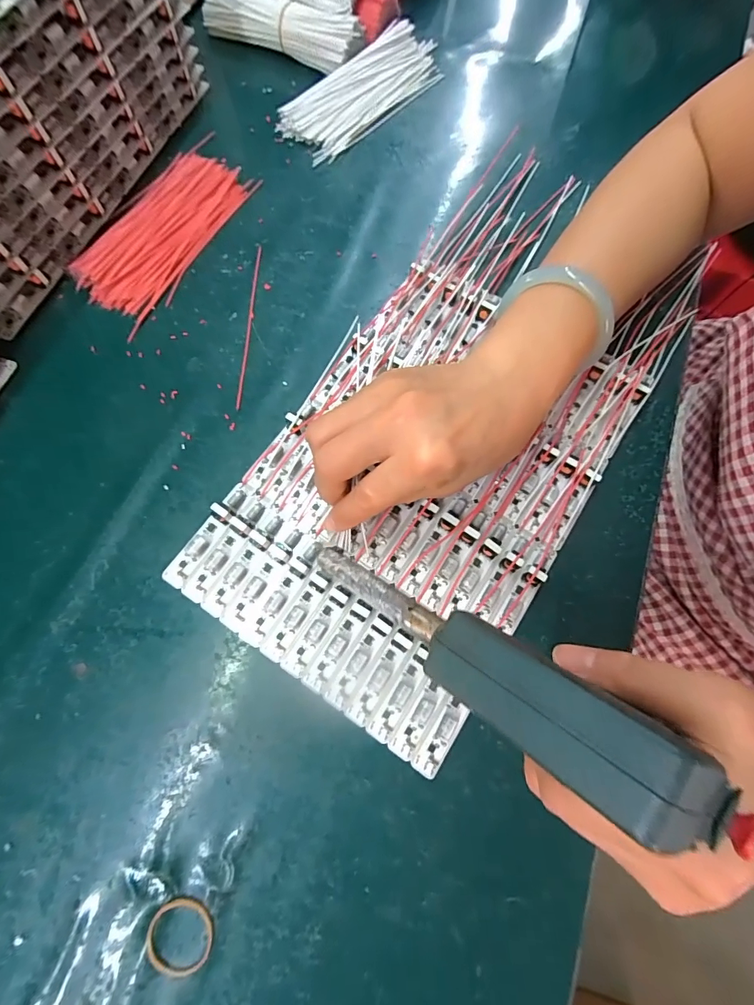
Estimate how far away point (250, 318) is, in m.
0.309
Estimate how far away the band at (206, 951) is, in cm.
20.3
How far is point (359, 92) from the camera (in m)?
0.360
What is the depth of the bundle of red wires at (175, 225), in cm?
33.0
